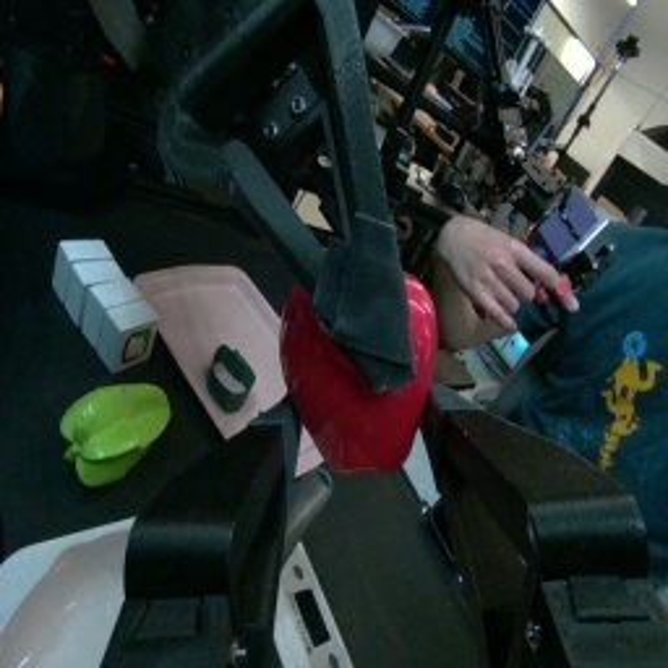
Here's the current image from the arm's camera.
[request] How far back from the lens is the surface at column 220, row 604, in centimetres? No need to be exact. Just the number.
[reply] 7
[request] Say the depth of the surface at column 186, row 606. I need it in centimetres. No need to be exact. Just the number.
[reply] 7
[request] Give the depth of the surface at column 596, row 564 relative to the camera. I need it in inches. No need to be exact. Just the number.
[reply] 3
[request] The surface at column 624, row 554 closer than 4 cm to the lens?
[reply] nope
